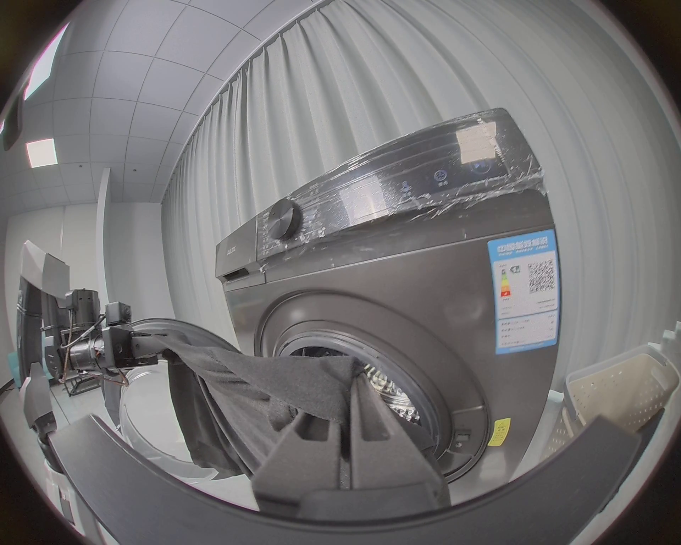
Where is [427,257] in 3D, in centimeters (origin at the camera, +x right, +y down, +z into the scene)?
(8.3, -1.4, 16.8)

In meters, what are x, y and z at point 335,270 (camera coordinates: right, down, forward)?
(-0.008, -0.002, 0.227)

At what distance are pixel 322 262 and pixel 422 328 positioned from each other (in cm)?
14.2

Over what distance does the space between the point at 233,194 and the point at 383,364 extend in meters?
1.481

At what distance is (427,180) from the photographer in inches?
5.97

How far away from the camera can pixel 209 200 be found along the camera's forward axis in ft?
4.709

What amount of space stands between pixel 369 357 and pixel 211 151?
2.257 meters

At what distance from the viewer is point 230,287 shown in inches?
15.50

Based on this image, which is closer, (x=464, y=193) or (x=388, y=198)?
(x=464, y=193)

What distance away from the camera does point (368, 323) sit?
223 mm

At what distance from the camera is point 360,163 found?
0.194 metres

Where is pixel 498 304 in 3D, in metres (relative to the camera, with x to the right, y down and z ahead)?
(0.145, 0.030, 0.138)

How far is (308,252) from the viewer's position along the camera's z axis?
242 millimetres

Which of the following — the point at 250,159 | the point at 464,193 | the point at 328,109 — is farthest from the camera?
the point at 250,159

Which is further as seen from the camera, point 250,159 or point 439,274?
point 250,159

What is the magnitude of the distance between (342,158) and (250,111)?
1075mm

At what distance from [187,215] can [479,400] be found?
2852 millimetres

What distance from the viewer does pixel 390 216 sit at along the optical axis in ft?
0.568

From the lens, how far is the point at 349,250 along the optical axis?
0.690ft

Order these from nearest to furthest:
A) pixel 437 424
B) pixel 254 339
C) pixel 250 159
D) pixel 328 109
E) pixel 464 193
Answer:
pixel 464 193, pixel 437 424, pixel 254 339, pixel 328 109, pixel 250 159

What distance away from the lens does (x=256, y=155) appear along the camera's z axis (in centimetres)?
104.6

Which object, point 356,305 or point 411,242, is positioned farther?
point 356,305

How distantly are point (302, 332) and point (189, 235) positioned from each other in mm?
2434
